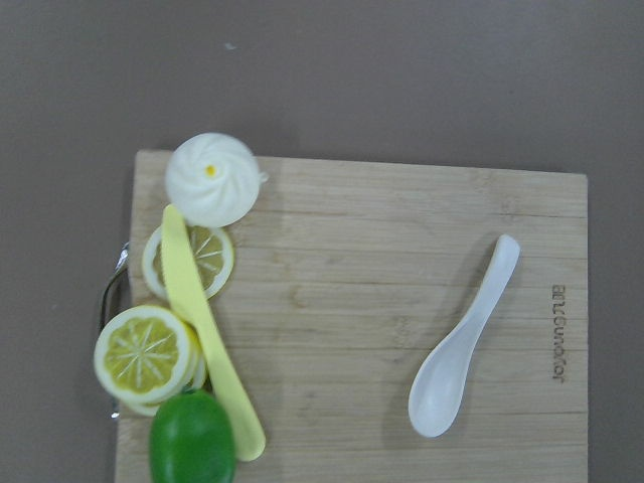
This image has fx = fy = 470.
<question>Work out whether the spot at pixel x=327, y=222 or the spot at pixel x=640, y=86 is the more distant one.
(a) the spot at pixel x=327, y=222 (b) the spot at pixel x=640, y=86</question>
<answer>b</answer>
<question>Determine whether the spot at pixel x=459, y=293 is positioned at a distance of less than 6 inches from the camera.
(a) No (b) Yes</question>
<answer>a</answer>
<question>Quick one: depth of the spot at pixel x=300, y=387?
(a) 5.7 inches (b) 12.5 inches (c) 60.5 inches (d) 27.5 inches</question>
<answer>b</answer>
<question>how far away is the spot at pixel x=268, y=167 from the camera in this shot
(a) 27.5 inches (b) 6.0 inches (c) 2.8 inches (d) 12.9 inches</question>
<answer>d</answer>
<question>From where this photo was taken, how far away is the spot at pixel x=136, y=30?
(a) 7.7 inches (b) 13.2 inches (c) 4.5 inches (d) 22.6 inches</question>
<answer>b</answer>
